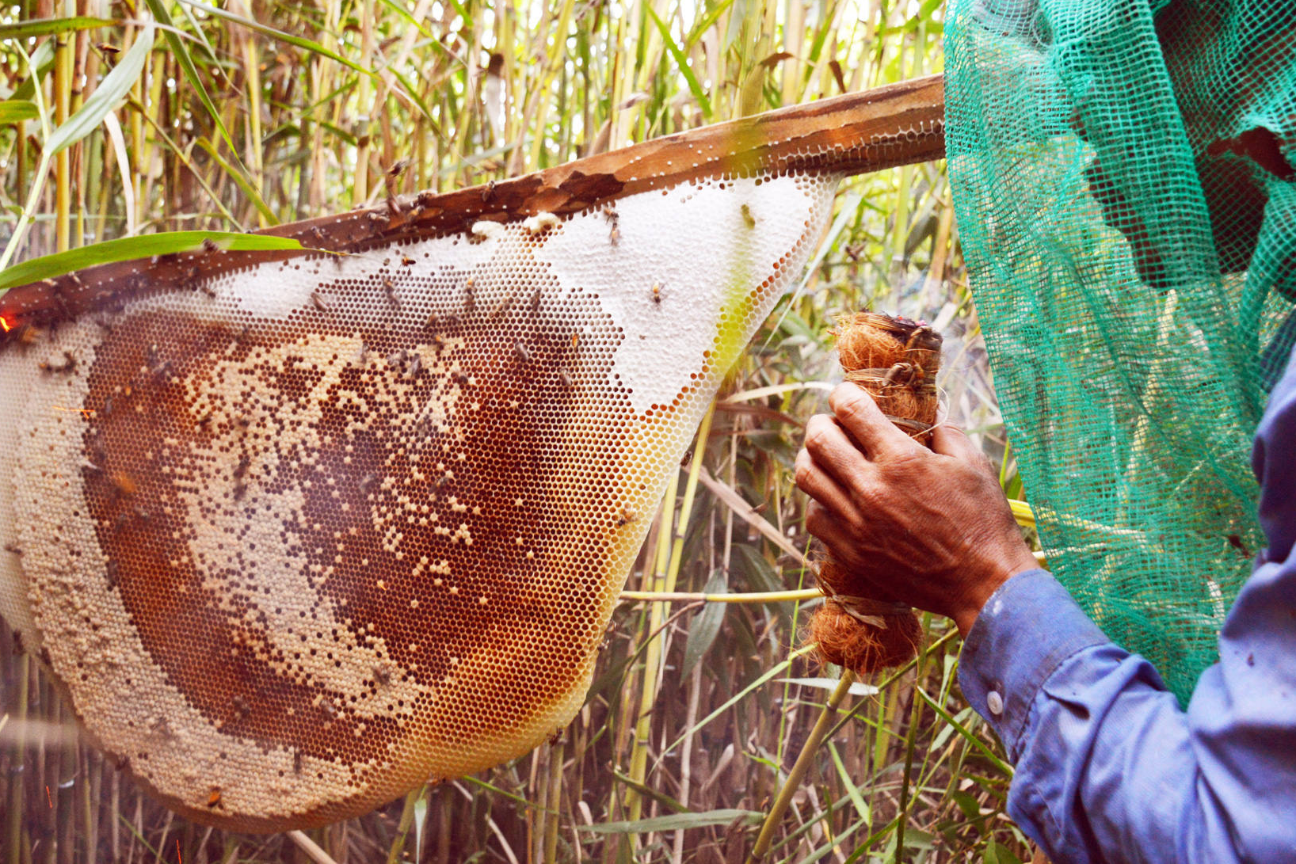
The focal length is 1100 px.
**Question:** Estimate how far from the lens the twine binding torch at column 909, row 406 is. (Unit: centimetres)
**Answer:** Approximately 53.1 cm.

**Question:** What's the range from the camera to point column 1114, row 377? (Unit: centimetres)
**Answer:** Approximately 49.7 cm.

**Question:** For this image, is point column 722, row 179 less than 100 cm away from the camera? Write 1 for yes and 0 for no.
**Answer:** 1

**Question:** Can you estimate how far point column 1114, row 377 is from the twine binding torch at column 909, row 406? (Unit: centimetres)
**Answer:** Approximately 9.5 cm.

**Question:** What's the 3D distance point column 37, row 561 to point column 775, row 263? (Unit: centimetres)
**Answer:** Approximately 48.5 cm.

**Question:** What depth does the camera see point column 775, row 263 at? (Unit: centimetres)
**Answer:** Approximately 58.9 cm.

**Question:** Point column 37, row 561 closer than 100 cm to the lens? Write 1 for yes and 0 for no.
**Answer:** 1

